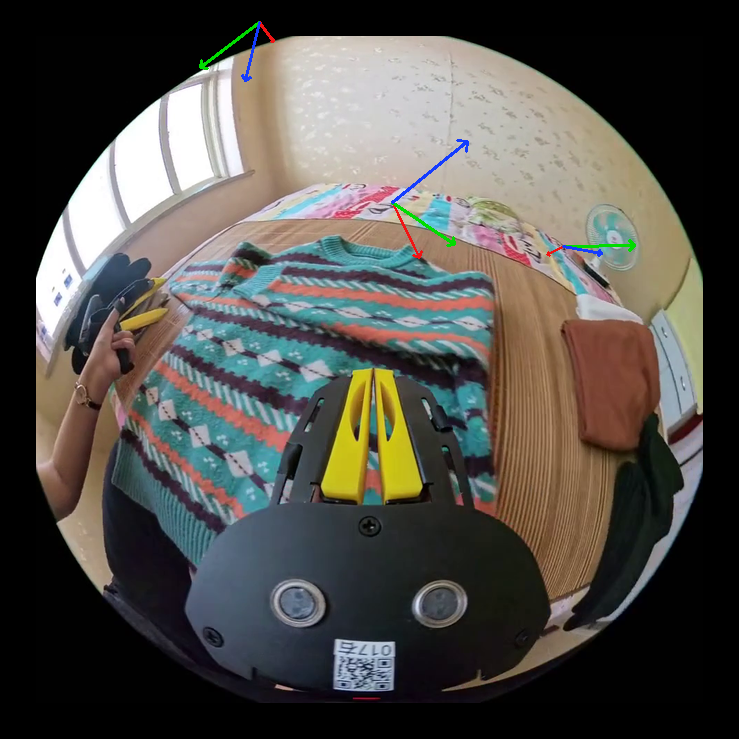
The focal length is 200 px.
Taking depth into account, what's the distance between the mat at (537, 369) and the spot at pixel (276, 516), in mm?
That's roughly 385 mm.
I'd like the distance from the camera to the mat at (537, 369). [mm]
Depth: 262 mm.
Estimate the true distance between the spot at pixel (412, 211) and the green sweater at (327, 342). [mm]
The distance is about 782 mm.
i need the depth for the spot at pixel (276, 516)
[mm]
Looks like 45 mm.
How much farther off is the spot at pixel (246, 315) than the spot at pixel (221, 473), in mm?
120 mm farther.
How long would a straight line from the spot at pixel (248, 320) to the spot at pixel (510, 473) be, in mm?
Close to 448 mm.
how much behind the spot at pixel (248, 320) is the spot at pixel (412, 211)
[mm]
Close to 350 mm.
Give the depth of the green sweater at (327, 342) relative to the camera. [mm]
Its depth is about 258 mm.
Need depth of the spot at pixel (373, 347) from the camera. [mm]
255 mm or so.
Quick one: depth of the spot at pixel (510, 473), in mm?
It's roughly 191 mm from the lens.
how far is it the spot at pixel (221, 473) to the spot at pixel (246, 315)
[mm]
Estimated: 252 mm.
